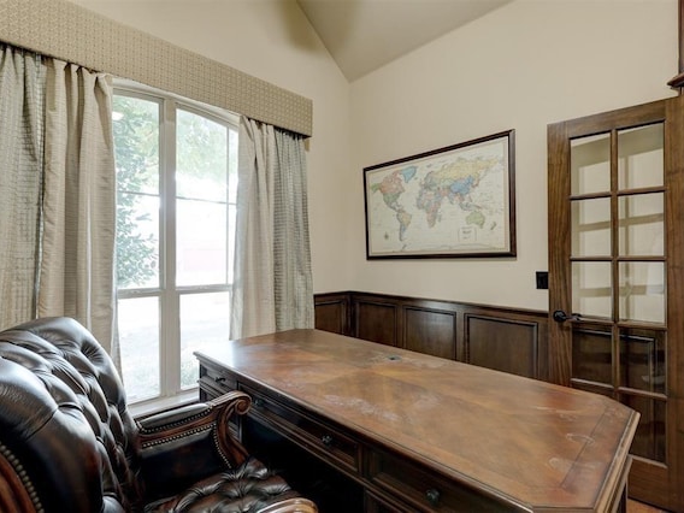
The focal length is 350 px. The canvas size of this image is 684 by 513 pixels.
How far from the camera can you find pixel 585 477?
82 cm

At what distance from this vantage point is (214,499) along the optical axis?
119cm

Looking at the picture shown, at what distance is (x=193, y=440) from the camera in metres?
1.36

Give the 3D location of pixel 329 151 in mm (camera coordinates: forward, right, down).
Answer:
(3341, -130, -1005)

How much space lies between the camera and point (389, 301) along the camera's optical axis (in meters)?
3.16

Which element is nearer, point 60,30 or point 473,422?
point 473,422

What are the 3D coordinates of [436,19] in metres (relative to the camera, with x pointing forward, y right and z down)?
(2.71, 0.71, -1.80)

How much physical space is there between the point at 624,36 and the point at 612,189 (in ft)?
2.83

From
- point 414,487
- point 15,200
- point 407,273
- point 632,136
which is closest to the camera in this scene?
point 414,487

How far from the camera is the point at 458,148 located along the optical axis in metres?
2.69

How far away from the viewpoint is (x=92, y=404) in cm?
105

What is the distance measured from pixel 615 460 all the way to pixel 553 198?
1642 mm

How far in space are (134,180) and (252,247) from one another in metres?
0.90

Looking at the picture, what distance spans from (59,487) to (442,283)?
2562mm

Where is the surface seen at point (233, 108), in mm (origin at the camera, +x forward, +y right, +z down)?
(2536, -806, -1083)

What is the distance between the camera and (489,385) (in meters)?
1.36

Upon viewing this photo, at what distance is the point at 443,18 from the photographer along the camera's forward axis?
2.69 meters

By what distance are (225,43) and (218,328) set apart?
2.13 m

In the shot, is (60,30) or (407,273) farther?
(407,273)

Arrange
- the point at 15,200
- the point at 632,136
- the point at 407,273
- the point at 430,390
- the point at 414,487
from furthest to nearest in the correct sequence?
the point at 407,273 > the point at 632,136 > the point at 15,200 > the point at 430,390 > the point at 414,487

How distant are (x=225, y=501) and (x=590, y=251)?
2.25 meters

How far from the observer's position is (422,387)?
4.41 ft

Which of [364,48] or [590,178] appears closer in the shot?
[590,178]
